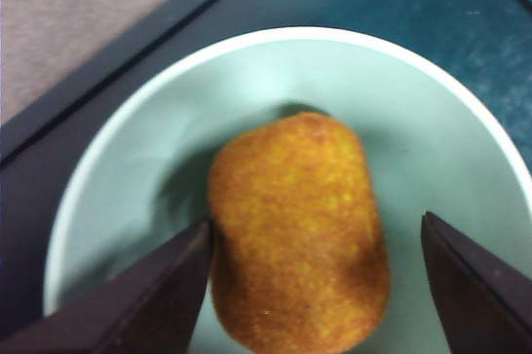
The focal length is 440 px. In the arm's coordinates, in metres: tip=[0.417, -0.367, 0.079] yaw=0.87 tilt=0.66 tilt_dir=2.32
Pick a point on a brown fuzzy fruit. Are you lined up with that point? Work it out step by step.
Brown fuzzy fruit: pixel (297, 228)
Where the gripper would land, going straight down: (322, 227)
Error right in the picture ≈ -0.008 m
Error up in the picture ≈ 0.000 m
Picture right, in the arm's axes = (cos(yaw), sin(yaw)) = (cos(0.87), sin(0.87)) = (0.645, 0.764)
Picture up, in the arm's axes = (-sin(yaw), cos(yaw)) = (-0.764, 0.645)
Move = error right × picture right + error up × picture up = -0.008 × (0.645, 0.764) + 0.000 × (-0.764, 0.645) = (-0.005, -0.006) m
Target = tip + move = (0.417, -0.367) + (-0.005, -0.006) = (0.412, -0.373) m
Distance to move = √((-0.005)² + (-0.006)²) = 0.008 m
Lined up (within 0.02 m)? 0.008 < 0.02, so yes
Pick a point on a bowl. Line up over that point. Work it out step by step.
Bowl: pixel (322, 35)
Where the gripper would land, going straight down: (322, 227)
Error right in the picture ≈ -0.001 m
Error up in the picture ≈ 0.053 m
Picture right, in the arm's axes = (cos(yaw), sin(yaw)) = (cos(0.87), sin(0.87)) = (0.645, 0.764)
Picture up, in the arm's axes = (-sin(yaw), cos(yaw)) = (-0.764, 0.645)
Move = error right × picture right + error up × picture up = -0.001 × (0.645, 0.764) + 0.053 × (-0.764, 0.645) = (-0.041, 0.033) m
Target = tip + move = (0.417, -0.367) + (-0.041, 0.033) = (0.376, -0.334) m
Distance to move = √((-0.041)² + 0.033²) = 0.053 m
Lined up already (within 0.02 m)? 0.053 ≥ 0.02, so no
